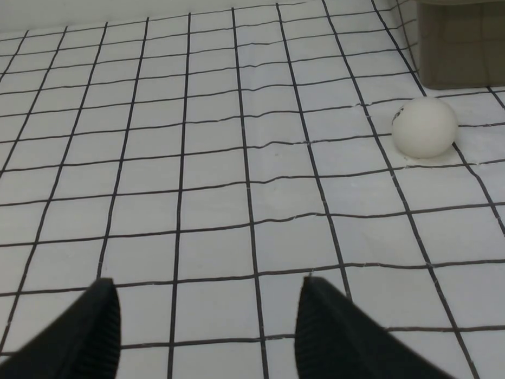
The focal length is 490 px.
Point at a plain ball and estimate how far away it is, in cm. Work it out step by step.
Location: (425, 123)
Endpoints: (424, 97), (424, 158)
Apparent size = 158 - 97 = 61 px
Real size ≈ 3.9 cm
Depth = focal length · real size / apparent size = 490 · 3.9 / 61 = 31.3 cm
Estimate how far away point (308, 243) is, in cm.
29.2
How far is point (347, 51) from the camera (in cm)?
44.3
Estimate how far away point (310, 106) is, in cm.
39.2
